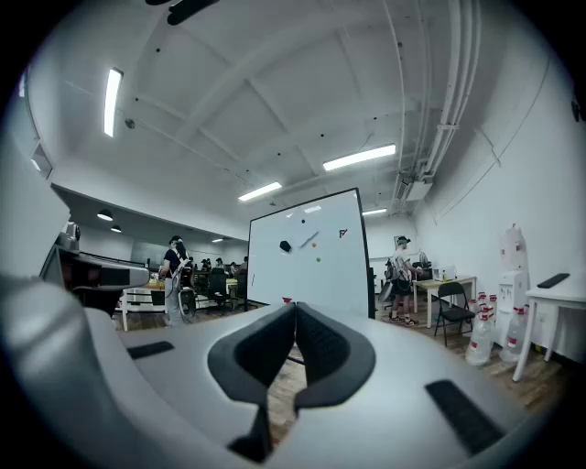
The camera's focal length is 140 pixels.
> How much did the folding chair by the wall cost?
Can't tell from the photo
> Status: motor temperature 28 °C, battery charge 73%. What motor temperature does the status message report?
The status message reports a motor temperature of 28 °C.
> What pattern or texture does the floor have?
Brown wood-look grain
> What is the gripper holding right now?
The gripper isn't holding anything.
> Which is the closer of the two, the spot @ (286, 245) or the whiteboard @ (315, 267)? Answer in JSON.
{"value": "whiteboard"}
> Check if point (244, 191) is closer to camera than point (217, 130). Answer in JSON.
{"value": false}
